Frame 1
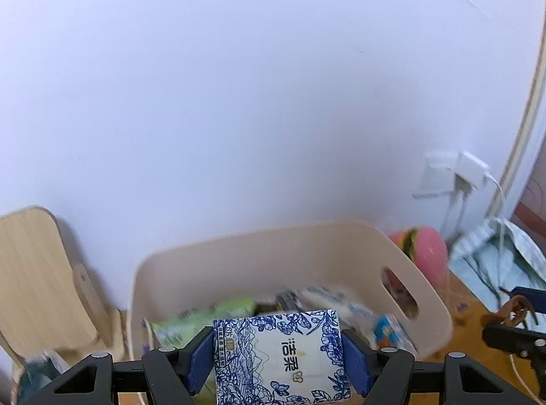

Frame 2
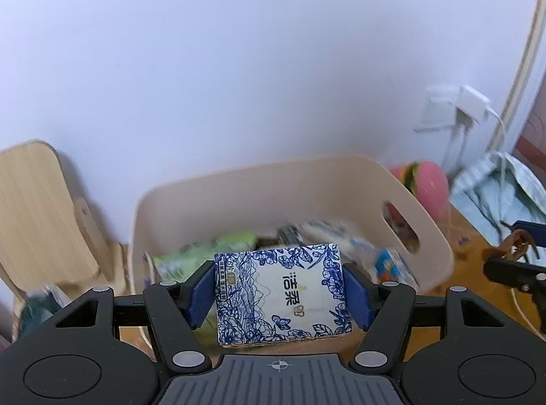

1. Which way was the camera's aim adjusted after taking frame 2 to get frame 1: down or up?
up
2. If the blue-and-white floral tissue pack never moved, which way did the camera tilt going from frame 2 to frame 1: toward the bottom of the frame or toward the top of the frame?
toward the top of the frame
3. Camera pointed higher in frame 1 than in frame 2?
yes
